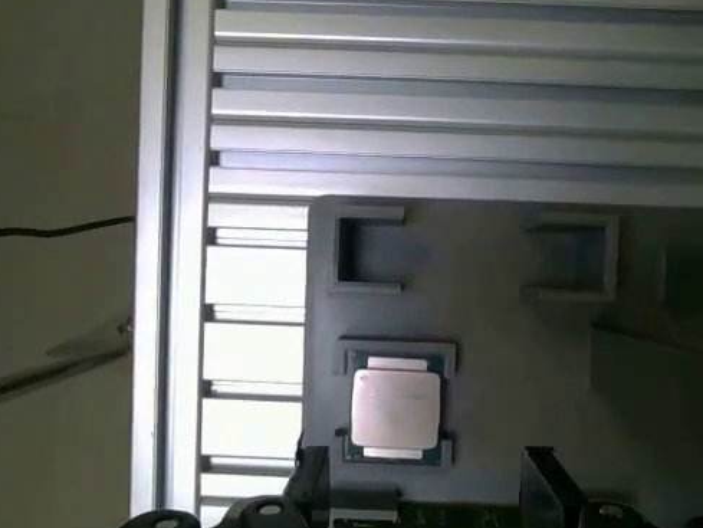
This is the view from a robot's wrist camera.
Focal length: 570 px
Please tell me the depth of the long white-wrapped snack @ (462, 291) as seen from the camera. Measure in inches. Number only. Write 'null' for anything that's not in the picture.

null

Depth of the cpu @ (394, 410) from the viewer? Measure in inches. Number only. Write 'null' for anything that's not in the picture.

10.6

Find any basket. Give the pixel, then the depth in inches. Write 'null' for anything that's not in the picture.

null

